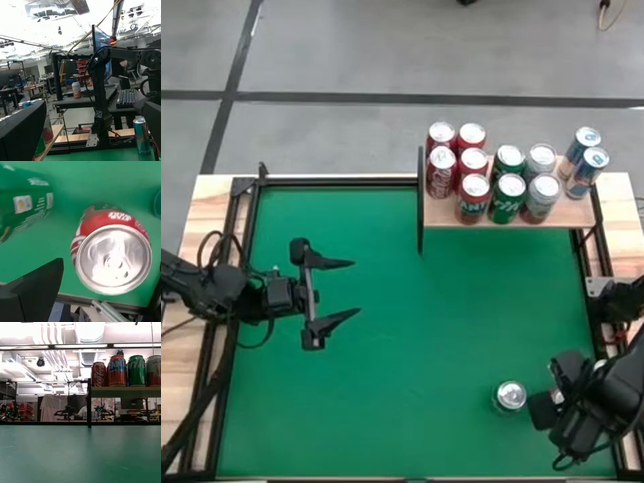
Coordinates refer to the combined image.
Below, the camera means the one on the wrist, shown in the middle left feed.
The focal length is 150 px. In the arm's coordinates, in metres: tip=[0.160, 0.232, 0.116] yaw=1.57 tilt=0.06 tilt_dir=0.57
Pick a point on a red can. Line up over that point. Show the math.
Red can: at (112, 256)
Where the gripper would land: (115, 264)
Offset right in the picture ≈ -0.003 m
Offset up in the picture ≈ 0.009 m
Picture right, in the arm's axes = (cos(yaw), sin(yaw)) = (cos(1.57), sin(1.57)) = (0.001, 1.000)
Picture up, in the arm's axes = (-sin(yaw), cos(yaw)) = (-1.000, 0.001)
Move = offset right × picture right + offset up × picture up = -0.003 × (0.001, 1.000) + 0.009 × (-1.000, 0.001) = (-0.009, -0.003) m
Target = tip + move = (0.160, 0.232) + (-0.009, -0.003) = (0.151, 0.229) m
Length of the move = √((-0.009)² + (-0.003)²) = 0.009 m
Lined up already (within 0.02 m)? 0.009 < 0.02, so yes
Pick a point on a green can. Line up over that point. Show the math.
Green can: at (4, 205)
Where the gripper would land: (115, 264)
Offset right in the picture ≈ -0.073 m
Offset up in the picture ≈ 0.043 m
Picture right, in the arm's axes = (cos(yaw), sin(yaw)) = (cos(1.57), sin(1.57)) = (0.001, 1.000)
Picture up, in the arm's axes = (-sin(yaw), cos(yaw)) = (-1.000, 0.001)
Move = offset right × picture right + offset up × picture up = -0.073 × (0.001, 1.000) + 0.043 × (-1.000, 0.001) = (-0.043, -0.073) m
Target = tip + move = (0.160, 0.232) + (-0.043, -0.073) = (0.117, 0.159) m
Length of the move = √((-0.043)² + (-0.073)²) = 0.085 m
Lined up already (within 0.02 m)? 0.085 ≥ 0.02, so no
